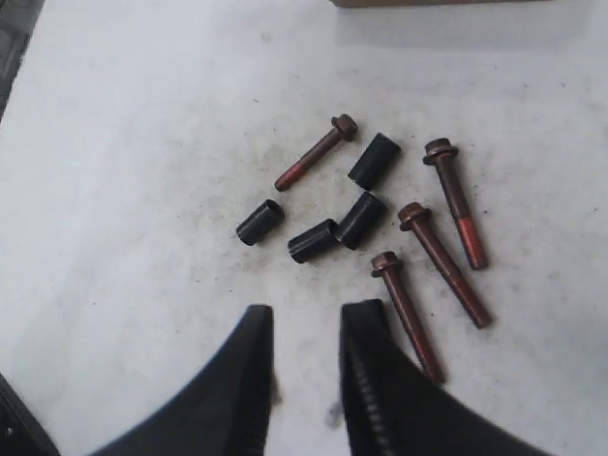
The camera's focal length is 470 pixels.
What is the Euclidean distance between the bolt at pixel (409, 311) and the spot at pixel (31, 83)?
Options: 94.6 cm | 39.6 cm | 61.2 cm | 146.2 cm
61.2 cm
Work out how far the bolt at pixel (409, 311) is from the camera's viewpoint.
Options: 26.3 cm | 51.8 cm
26.3 cm
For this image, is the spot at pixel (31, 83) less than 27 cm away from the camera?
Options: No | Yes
No
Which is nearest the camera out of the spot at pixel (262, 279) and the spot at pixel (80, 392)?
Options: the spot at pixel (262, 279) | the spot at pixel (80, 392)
the spot at pixel (262, 279)
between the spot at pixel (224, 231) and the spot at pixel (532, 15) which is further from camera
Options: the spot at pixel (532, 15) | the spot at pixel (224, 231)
the spot at pixel (224, 231)
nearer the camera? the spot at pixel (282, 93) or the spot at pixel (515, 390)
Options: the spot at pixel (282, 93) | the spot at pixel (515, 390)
the spot at pixel (515, 390)
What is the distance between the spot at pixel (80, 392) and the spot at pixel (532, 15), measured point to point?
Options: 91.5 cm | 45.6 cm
45.6 cm
